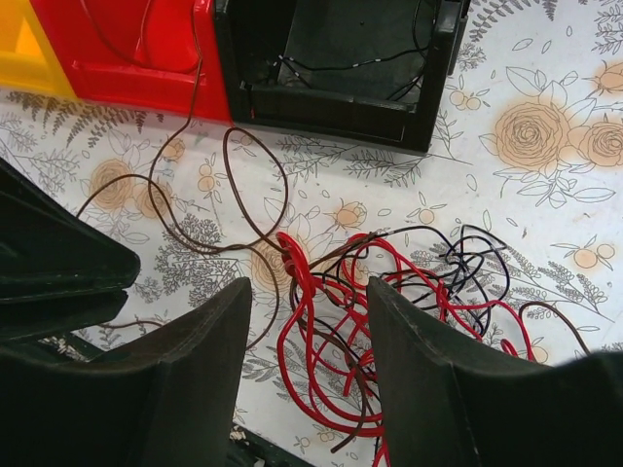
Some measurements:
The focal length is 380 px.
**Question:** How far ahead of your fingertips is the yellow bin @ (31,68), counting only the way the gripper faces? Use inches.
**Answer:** 6.9

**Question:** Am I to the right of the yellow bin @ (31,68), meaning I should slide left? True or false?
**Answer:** true

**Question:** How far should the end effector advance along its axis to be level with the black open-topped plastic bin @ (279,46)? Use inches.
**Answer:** 7.1

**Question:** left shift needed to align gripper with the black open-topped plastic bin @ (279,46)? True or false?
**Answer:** true

